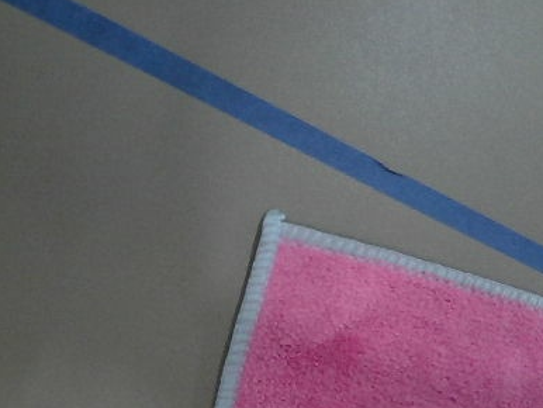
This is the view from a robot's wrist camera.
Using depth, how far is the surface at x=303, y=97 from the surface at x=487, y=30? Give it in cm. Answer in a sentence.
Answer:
The surface at x=303, y=97 and the surface at x=487, y=30 are 8.4 cm apart.
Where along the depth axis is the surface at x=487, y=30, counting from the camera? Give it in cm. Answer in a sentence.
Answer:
The depth of the surface at x=487, y=30 is 25.8 cm.
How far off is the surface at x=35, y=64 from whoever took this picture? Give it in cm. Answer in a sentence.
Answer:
In camera coordinates, the surface at x=35, y=64 has a depth of 20.3 cm.
